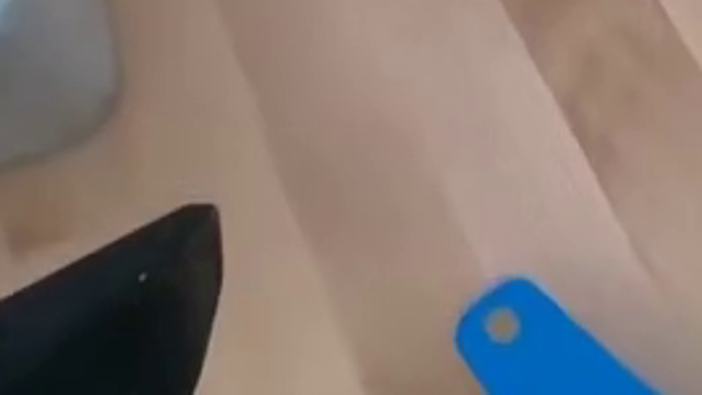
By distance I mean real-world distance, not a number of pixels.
Question: How far are the point at (485, 296) and the point at (106, 265) from each other?
Answer: Approx. 0.174m.

Question: What's the distance to the point at (645, 40) from the camera position?
Answer: Approx. 0.273m.

Question: Which has the larger depth value, the point at (485, 296) or the point at (158, 354)?
Answer: The point at (485, 296).

Question: Distance, the point at (645, 40) to the point at (595, 98)?
Answer: Approx. 0.027m.

Question: camera to the point at (595, 98) distance pls
Answer: Approx. 0.272m.

